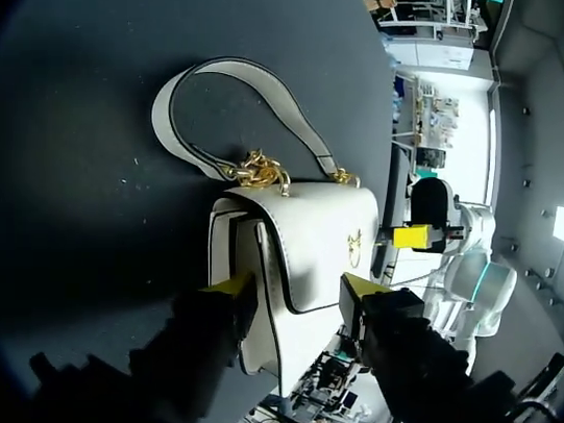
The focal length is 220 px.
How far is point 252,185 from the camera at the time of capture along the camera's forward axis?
120 millimetres

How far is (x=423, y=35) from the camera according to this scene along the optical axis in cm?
216.1

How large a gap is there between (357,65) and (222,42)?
0.27m

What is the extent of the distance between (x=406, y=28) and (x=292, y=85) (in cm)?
402.4

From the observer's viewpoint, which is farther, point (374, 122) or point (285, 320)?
point (374, 122)

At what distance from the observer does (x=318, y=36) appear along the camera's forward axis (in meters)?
0.18

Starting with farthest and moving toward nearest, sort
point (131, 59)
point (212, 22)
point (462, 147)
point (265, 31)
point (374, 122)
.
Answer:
point (462, 147), point (374, 122), point (265, 31), point (212, 22), point (131, 59)

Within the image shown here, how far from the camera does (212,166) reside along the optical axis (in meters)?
0.11

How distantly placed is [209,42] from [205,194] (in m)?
0.09

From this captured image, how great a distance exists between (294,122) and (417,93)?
493.4 cm

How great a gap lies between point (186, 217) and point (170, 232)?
0.01 m

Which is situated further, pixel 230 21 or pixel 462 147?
pixel 462 147

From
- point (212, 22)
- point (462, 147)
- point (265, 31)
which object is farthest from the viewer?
point (462, 147)

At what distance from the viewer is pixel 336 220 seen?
0.15 m

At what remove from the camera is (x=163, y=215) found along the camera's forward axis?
9.7 cm

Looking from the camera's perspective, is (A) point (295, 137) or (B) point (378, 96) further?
(B) point (378, 96)

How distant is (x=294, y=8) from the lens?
0.14 metres

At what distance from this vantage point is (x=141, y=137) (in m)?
0.08

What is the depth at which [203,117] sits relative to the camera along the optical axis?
104 millimetres

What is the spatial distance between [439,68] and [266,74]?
4916 mm

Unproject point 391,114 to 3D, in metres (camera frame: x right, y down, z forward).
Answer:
(0.345, -0.308, 0.590)

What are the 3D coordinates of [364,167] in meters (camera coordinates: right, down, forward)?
(0.149, -0.080, 0.376)

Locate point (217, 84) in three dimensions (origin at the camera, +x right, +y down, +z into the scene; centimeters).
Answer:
(-3.7, -7.0, 10.5)
